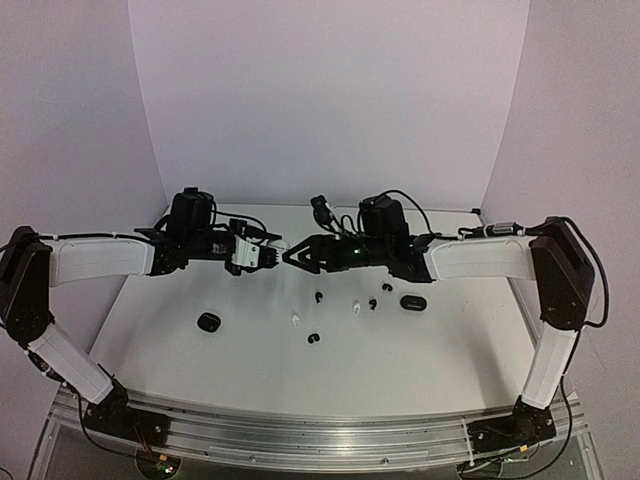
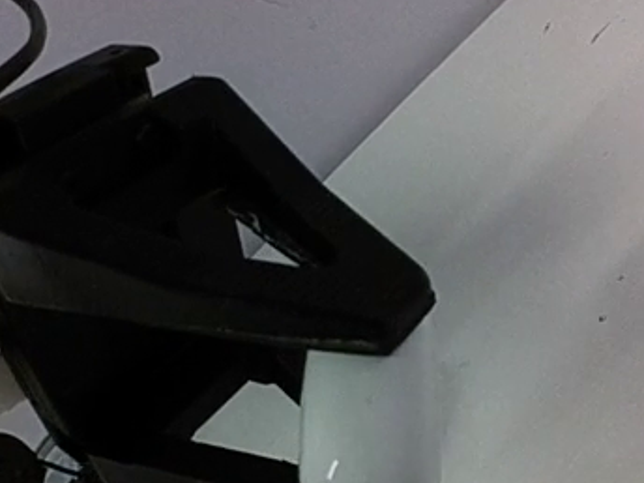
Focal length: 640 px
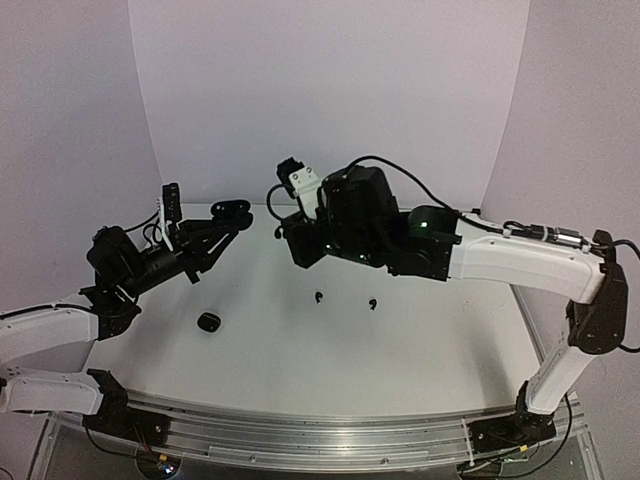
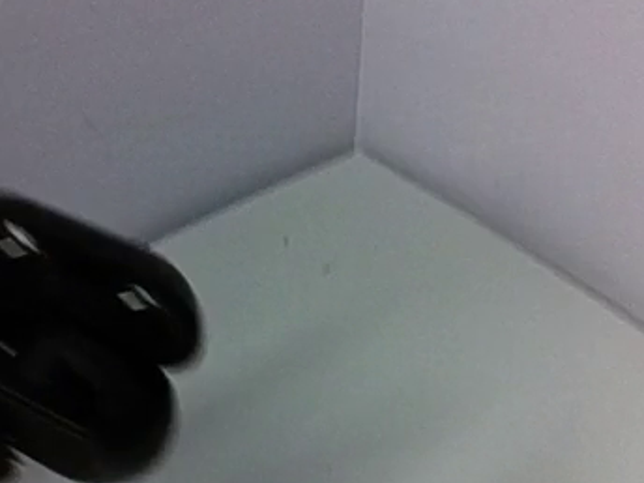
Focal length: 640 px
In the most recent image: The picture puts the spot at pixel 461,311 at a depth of 588 millimeters.
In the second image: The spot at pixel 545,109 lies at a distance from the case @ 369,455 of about 423 millimeters.
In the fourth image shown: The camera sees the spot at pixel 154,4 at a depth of 576 millimeters.
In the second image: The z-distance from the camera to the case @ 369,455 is 86 millimeters.
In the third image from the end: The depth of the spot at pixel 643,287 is 312 millimeters.
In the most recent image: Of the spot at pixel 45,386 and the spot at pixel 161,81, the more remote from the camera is the spot at pixel 161,81.
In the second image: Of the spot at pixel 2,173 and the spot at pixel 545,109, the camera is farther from the spot at pixel 545,109.
